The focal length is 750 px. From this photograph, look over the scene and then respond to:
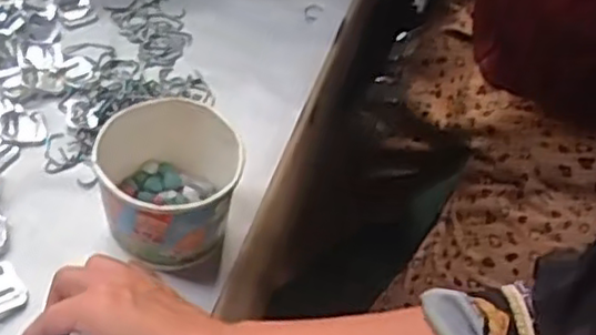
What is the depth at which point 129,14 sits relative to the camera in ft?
2.137

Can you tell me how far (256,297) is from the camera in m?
0.501

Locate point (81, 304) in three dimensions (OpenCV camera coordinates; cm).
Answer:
(-11.4, 7.2, 38.0)

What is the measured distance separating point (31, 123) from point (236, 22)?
21.3 centimetres

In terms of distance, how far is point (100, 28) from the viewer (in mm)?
634

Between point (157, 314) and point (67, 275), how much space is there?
0.071 m

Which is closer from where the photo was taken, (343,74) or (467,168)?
(343,74)

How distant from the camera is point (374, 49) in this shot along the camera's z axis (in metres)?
0.702

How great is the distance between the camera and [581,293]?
34.5 cm

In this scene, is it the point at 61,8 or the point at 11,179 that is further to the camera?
the point at 61,8

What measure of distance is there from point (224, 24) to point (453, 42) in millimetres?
336

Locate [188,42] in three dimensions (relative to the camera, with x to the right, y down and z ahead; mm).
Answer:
(-95, -108, 637)

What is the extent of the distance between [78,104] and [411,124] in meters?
0.421

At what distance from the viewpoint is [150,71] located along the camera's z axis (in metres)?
0.605

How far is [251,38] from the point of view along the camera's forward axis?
64.6 centimetres

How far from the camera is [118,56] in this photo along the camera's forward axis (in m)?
0.613

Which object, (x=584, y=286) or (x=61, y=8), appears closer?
(x=584, y=286)

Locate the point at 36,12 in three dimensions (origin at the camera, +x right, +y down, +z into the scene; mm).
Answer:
(-226, -135, 620)

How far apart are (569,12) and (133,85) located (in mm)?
358

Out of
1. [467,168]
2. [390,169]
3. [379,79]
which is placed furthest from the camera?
[390,169]

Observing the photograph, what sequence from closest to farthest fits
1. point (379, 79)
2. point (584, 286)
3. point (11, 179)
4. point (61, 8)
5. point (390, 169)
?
point (584, 286) → point (11, 179) → point (61, 8) → point (379, 79) → point (390, 169)

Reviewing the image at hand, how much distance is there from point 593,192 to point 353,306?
0.719 meters

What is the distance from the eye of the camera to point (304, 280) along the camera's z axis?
4.307 ft
